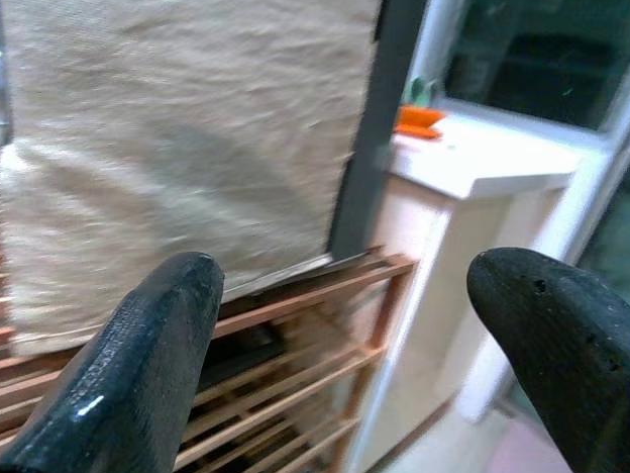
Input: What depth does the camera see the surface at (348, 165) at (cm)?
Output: 47.2 centimeters.
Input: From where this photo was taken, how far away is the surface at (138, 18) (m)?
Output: 0.263 meters.
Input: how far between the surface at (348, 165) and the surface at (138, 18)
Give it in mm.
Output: 266 millimeters.
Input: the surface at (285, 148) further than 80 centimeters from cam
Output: No.
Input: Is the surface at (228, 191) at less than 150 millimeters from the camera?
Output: No.
